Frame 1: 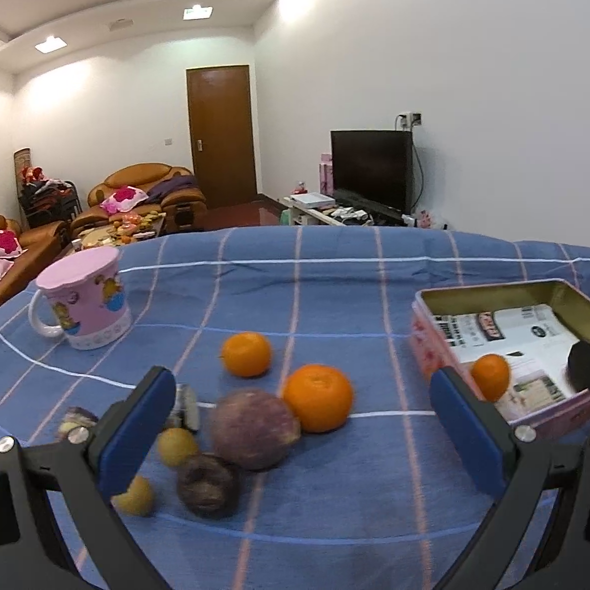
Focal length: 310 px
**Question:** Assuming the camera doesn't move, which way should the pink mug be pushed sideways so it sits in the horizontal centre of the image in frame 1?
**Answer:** right

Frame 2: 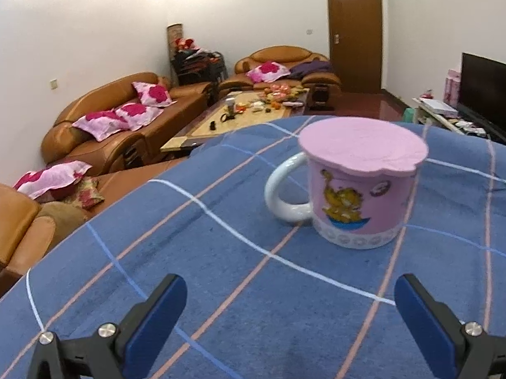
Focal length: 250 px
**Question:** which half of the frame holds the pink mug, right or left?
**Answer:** right

